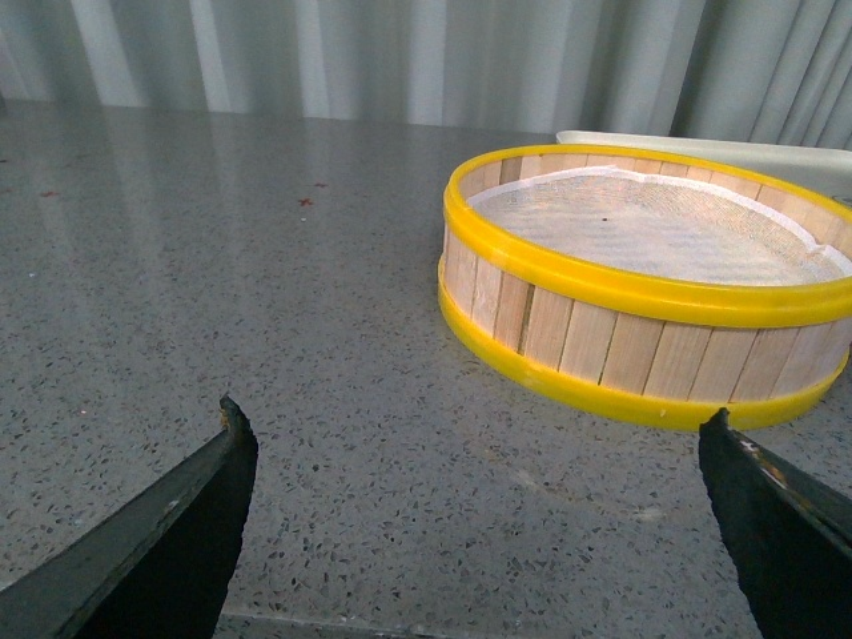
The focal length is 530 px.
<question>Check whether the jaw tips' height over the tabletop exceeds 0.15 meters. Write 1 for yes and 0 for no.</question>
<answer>0</answer>
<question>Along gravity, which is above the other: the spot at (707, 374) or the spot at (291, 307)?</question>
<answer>the spot at (707, 374)</answer>
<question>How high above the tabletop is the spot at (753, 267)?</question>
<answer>0.026 meters</answer>
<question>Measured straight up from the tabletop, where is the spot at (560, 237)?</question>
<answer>0.027 meters</answer>
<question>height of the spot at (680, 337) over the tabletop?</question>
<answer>0.043 meters</answer>
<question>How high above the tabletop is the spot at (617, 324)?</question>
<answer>0.044 meters</answer>
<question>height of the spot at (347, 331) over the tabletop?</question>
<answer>0.000 meters</answer>
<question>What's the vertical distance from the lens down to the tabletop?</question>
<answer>0.147 meters</answer>
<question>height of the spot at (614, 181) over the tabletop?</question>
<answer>0.043 meters</answer>
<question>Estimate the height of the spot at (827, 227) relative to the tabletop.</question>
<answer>0.050 meters</answer>
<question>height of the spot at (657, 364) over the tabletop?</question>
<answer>0.029 meters</answer>
